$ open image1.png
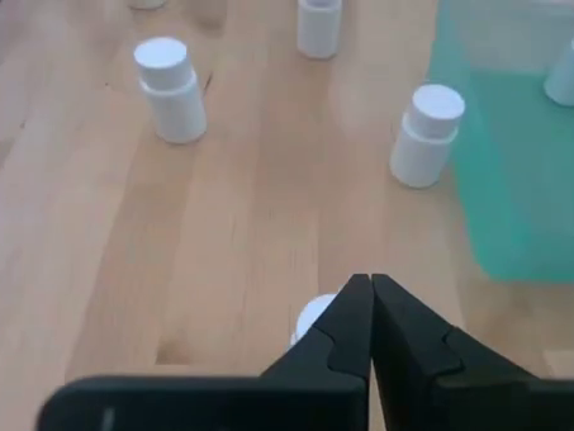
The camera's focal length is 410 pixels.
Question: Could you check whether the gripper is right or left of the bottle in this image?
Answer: left

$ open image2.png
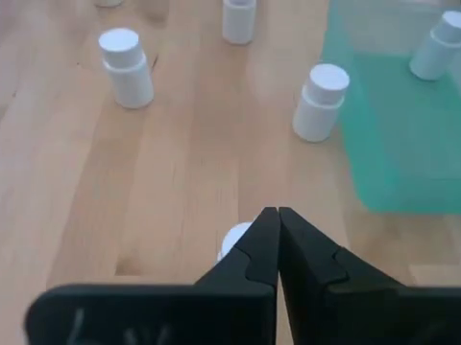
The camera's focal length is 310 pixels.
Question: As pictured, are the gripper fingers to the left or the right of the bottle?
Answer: left

